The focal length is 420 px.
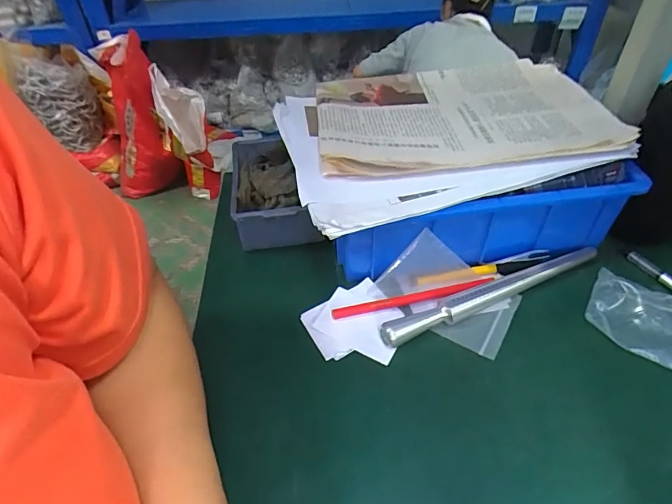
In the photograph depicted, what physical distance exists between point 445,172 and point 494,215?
58 mm

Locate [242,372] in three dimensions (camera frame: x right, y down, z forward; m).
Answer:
(-0.076, 0.099, 0.347)

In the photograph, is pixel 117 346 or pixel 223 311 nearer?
pixel 117 346

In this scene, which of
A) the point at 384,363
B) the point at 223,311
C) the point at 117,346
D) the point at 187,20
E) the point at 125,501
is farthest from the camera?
the point at 187,20

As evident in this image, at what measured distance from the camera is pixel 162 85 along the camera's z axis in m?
1.861

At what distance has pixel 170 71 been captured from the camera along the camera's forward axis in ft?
8.288

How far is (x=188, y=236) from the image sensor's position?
5.612ft

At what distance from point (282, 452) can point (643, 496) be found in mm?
241

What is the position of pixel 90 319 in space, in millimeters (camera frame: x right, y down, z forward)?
(-113, 31, 195)

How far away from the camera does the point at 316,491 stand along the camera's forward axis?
0.933 feet

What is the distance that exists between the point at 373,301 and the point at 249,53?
2445 mm

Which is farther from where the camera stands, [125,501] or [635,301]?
[635,301]

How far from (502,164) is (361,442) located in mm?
262

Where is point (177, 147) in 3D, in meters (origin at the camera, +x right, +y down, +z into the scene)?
(-0.687, -0.453, 1.839)

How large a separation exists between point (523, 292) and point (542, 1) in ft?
4.625

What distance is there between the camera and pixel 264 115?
2327 millimetres

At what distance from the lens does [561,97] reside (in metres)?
0.433

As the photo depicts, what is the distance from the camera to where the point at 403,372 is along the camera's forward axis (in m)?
0.349

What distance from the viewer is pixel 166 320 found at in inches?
11.05

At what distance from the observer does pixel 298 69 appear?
2.254 meters

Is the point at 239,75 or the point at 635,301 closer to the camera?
the point at 635,301

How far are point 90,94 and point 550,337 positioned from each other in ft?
8.346

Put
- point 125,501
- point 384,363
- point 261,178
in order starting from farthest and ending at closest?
point 261,178 > point 384,363 > point 125,501
